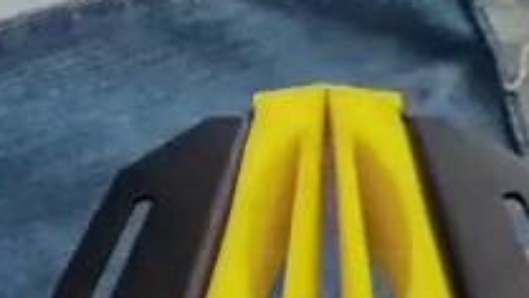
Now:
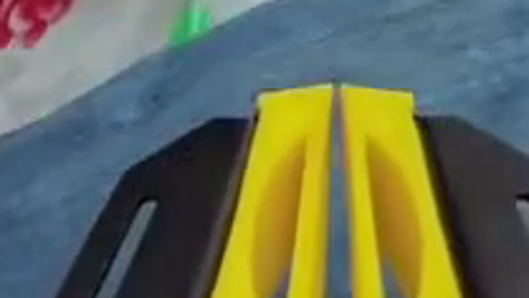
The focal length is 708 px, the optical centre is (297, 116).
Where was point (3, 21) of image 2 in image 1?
out of view
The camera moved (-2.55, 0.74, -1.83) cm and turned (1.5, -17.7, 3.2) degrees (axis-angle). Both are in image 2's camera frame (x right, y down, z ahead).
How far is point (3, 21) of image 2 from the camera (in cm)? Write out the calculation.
In image 1: out of view, so can't triangulate
Depth ≈ 42.5 cm
